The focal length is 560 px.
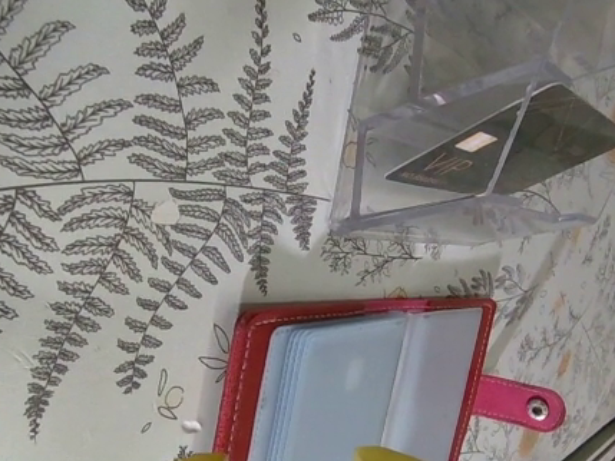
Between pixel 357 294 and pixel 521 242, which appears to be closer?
pixel 357 294

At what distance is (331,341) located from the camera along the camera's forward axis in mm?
162

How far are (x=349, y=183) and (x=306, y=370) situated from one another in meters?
0.057

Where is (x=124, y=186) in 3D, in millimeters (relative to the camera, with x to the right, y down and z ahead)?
(-39, -9, 117)

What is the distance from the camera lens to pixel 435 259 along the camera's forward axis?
0.735 ft

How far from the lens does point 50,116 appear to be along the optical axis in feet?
0.337

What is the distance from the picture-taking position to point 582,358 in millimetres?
436

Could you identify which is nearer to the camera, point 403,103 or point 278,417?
point 278,417

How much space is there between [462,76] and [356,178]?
6.7 cm

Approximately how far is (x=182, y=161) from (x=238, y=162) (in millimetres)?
17

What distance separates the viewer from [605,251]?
1.364 ft

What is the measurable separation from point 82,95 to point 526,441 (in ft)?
1.211

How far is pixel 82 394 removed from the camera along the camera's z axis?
117 mm

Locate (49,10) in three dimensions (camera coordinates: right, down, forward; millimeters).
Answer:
(-46, -39, 100)

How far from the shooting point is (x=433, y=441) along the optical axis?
0.783 ft

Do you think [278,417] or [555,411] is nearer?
[278,417]

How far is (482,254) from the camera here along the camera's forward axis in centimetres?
25.6

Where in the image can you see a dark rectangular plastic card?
[450,166]
